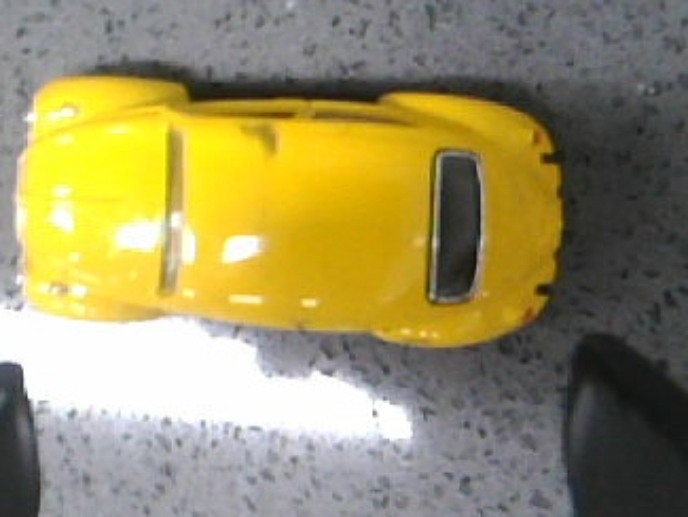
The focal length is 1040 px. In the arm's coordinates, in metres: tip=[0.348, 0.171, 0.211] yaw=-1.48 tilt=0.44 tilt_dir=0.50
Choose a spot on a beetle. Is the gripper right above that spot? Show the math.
Beetle: pixel (288, 238)
Where the gripper would land: (388, 339)
Error right in the image ≈ -0.016 m
Error up in the image ≈ 0.019 m
Image right, in the arm's axes = (cos(yaw), sin(yaw)) = (cos(-1.48), sin(-1.48)) = (0.091, -0.996)
Image up, in the arm's axes = (-sin(yaw), cos(yaw)) = (0.996, 0.091)
Move = error right · image right + error up · image up = -0.016 · (0.091, -0.996) + 0.019 · (0.996, 0.091) = (0.017, 0.018) m
New position = tip + move = (0.348, 0.171) + (0.017, 0.018) = (0.365, 0.189) m
Distance to move = √(0.017² + 0.018²) = 0.025 m
Lined up (within 0.02 m)? 0.025 ≥ 0.02, so no
